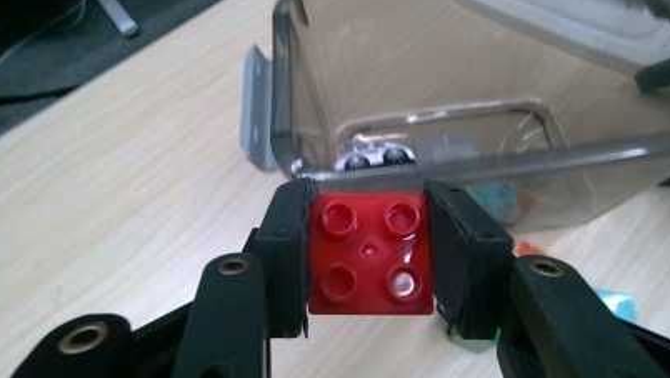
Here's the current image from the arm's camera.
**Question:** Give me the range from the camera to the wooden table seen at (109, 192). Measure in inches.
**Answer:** From the lens, the wooden table seen at (109, 192) is about 13 in away.

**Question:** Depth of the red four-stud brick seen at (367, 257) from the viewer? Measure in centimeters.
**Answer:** The red four-stud brick seen at (367, 257) has a depth from the camera of 10 cm.

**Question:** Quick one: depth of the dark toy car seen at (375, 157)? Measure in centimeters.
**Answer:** The distance between the lens and the dark toy car seen at (375, 157) is 26 cm.

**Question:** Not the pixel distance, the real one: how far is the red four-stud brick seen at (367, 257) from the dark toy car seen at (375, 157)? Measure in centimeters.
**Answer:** The actual distance between the red four-stud brick seen at (367, 257) and the dark toy car seen at (375, 157) is close to 17 cm.

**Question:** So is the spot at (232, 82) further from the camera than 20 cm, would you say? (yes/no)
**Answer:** Yes.

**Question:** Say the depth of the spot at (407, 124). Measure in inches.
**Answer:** The range from the camera to the spot at (407, 124) is 13 in.

